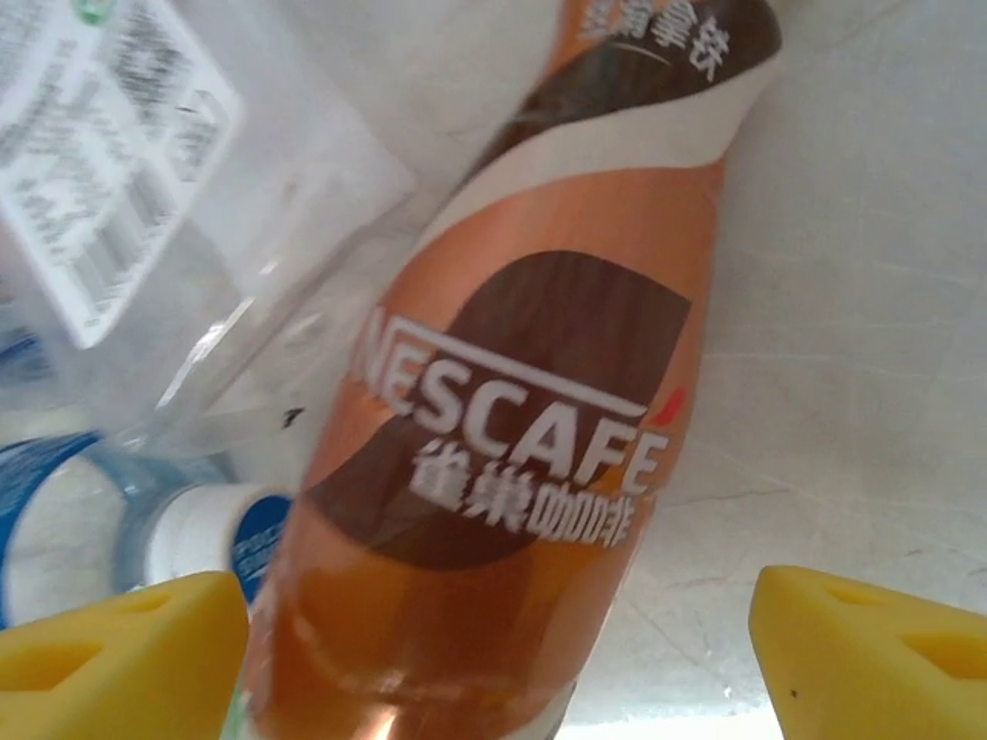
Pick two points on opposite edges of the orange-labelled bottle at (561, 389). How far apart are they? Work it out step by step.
Actual span ≈ 5.1 cm
Edges: (367, 317), (682, 435)
Apparent span = √((682 − 367)² + (435 − 317)²) = 336 px
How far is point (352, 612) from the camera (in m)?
0.082
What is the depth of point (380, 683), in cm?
8.1
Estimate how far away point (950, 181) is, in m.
0.103
